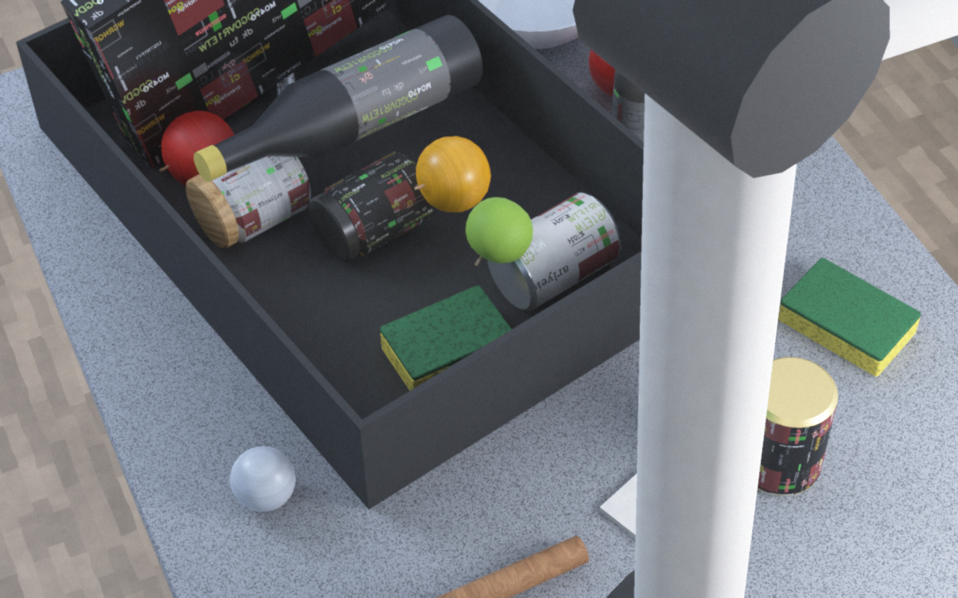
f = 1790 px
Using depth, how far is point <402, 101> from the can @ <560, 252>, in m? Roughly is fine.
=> roughly 0.2 metres
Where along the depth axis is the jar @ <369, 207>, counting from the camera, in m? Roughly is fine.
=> roughly 1.7 metres
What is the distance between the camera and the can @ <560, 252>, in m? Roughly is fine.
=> roughly 1.7 metres
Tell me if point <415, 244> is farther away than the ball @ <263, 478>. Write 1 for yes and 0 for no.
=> 1
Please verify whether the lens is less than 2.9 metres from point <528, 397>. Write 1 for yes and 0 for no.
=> 1
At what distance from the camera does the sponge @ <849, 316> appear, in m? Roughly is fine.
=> roughly 1.7 metres
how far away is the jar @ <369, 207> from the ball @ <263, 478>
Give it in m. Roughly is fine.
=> roughly 0.3 metres
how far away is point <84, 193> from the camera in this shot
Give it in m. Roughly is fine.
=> roughly 1.8 metres
